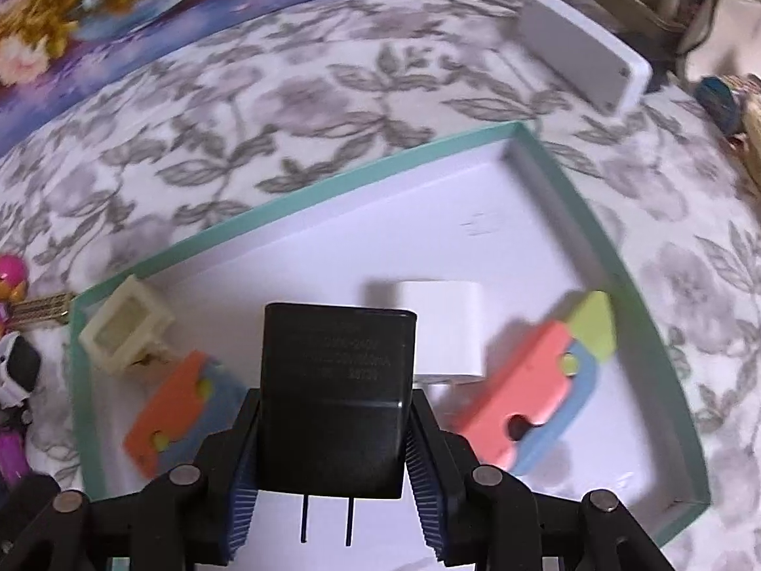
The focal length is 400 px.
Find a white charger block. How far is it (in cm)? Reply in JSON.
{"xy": [445, 330], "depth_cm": 16.4}
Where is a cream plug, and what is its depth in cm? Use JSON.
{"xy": [125, 334], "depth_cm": 19.9}
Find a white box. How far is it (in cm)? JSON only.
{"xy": [586, 55], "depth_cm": 20.7}
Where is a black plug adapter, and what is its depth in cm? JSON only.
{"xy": [333, 396], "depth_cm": 9.8}
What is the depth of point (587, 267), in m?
0.181
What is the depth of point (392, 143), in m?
0.243
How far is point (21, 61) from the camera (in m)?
0.300
